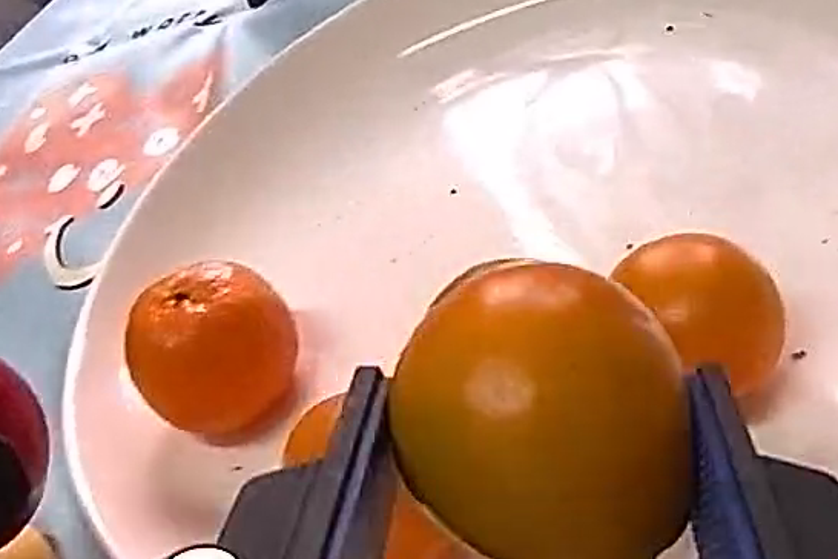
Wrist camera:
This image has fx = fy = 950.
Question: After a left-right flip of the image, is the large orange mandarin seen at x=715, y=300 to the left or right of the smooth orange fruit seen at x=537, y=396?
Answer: Left

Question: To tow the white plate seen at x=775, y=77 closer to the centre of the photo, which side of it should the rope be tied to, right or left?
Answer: Left

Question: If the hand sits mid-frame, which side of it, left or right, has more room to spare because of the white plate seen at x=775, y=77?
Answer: Left

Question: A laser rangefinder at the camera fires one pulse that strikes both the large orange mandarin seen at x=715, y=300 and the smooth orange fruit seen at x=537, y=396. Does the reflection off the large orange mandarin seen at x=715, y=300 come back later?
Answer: Yes

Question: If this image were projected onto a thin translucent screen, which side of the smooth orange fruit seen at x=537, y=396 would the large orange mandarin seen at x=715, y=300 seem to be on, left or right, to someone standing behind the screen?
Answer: Left

